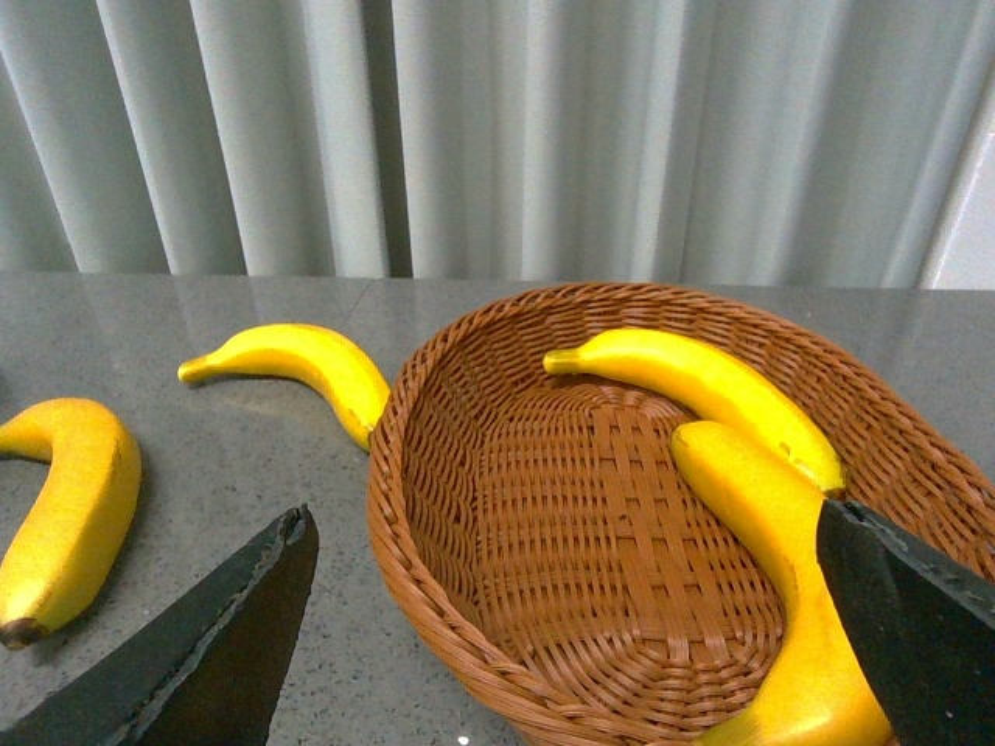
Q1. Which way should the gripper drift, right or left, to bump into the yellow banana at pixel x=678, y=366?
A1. right

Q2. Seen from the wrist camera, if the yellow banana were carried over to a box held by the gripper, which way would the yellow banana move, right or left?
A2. left

